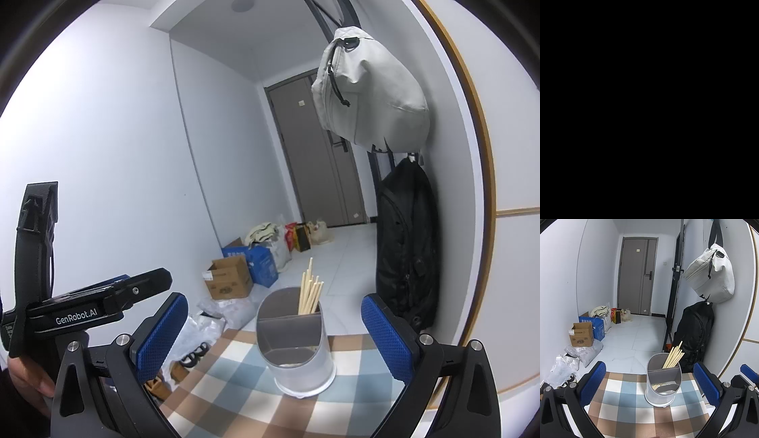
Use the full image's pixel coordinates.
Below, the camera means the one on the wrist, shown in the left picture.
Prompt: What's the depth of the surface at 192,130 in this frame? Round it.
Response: about 137 centimeters

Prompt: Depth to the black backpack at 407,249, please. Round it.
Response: about 35 centimeters

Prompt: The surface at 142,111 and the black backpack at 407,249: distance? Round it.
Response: about 154 centimeters

